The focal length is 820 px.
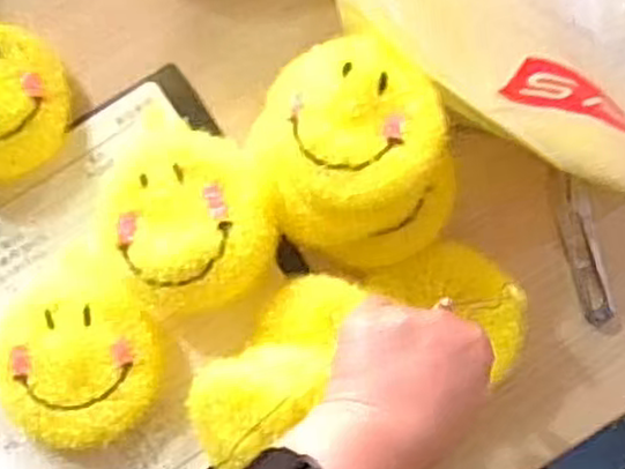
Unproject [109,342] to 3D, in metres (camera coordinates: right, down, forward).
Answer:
(-0.134, 0.072, 0.550)

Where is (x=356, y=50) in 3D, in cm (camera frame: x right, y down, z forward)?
(2.7, -11.1, 49.8)

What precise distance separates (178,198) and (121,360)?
0.381ft

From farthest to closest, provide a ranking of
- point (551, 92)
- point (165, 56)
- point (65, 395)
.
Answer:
point (165, 56)
point (65, 395)
point (551, 92)

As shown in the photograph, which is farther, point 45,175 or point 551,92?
point 45,175

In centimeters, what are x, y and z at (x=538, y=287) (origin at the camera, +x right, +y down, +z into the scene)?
(16.3, 3.8, 58.1)

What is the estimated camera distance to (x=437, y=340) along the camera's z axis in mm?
410

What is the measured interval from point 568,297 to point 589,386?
0.07 m

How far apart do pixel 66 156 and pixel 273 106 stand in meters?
0.17

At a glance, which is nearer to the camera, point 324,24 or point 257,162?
point 257,162

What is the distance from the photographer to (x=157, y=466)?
1.865ft

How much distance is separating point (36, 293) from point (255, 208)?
15.9 centimetres

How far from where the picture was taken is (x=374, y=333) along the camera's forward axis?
418 mm

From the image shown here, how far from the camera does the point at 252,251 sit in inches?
20.43

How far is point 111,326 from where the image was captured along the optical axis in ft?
1.81

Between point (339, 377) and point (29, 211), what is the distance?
0.900ft

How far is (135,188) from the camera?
539mm

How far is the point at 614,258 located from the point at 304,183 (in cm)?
24.5

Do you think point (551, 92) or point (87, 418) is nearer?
point (551, 92)

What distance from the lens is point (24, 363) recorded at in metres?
0.54

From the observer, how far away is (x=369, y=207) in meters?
0.48

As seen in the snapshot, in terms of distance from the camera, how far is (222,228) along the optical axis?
0.52 metres

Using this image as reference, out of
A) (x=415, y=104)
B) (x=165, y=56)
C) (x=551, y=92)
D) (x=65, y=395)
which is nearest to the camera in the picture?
(x=551, y=92)
